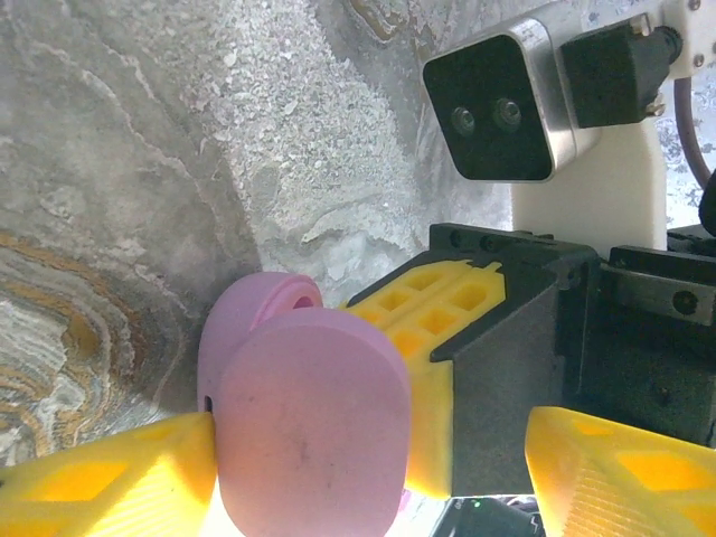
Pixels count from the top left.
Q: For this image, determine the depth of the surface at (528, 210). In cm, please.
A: 15.3
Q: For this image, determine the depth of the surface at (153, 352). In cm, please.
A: 10.1
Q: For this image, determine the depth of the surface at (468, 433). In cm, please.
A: 9.9
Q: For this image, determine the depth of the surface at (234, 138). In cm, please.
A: 10.7
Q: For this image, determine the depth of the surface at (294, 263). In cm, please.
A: 13.7
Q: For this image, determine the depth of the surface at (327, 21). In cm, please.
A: 12.6
